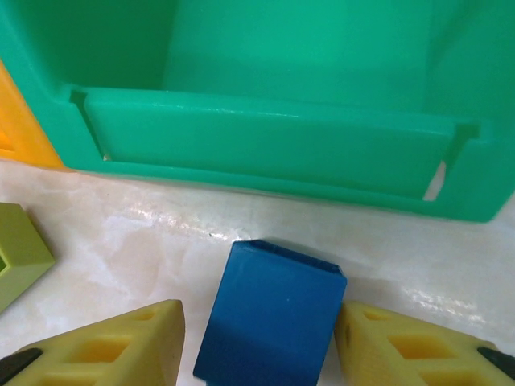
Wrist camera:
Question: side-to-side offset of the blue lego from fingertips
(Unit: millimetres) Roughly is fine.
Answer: 5 millimeters right

